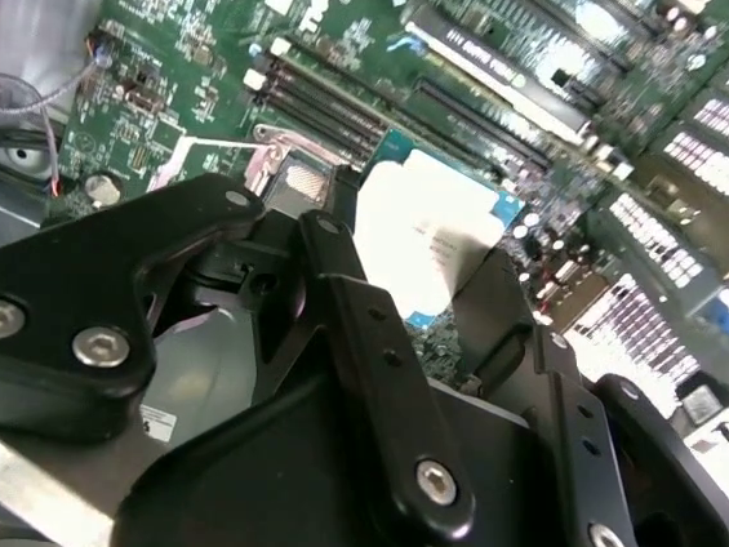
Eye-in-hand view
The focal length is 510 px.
Estimate depth: the spot at (644, 254).
Answer:
24.9 centimetres
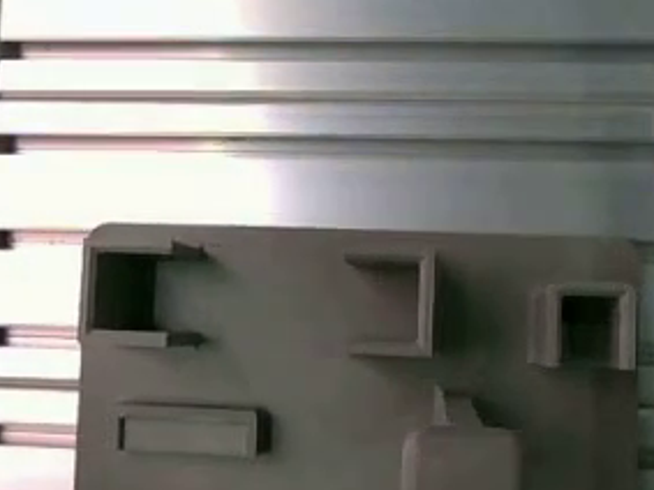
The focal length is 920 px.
Estimate depth: the spot at (322, 38).
Answer:
36.9 centimetres
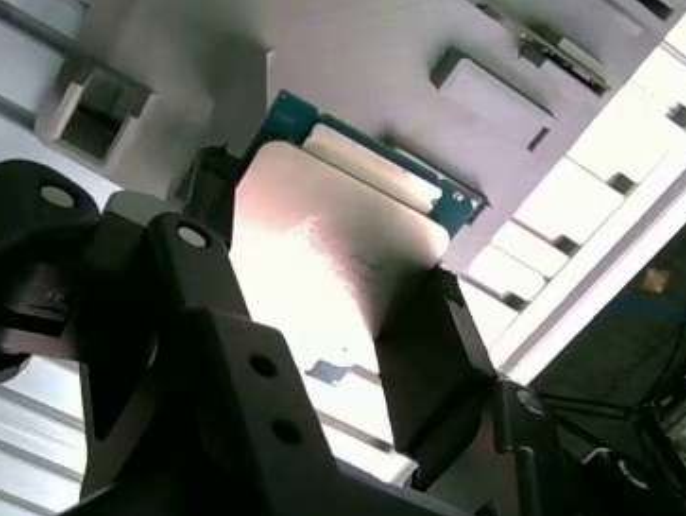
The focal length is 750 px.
Estimate depth: the spot at (356, 503).
Answer:
7.4 centimetres
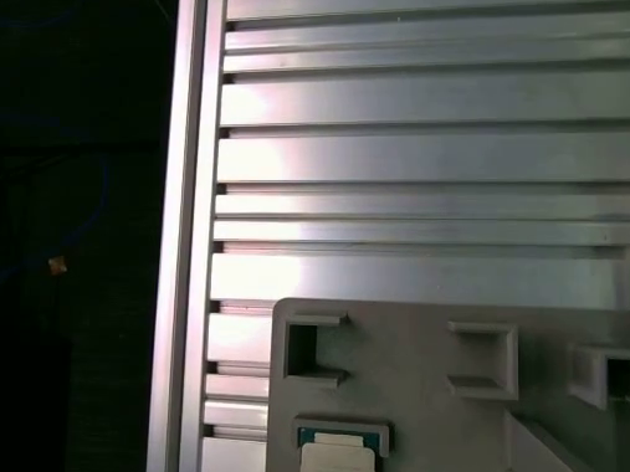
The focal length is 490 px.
Estimate depth: the spot at (434, 200).
Answer:
30.9 centimetres
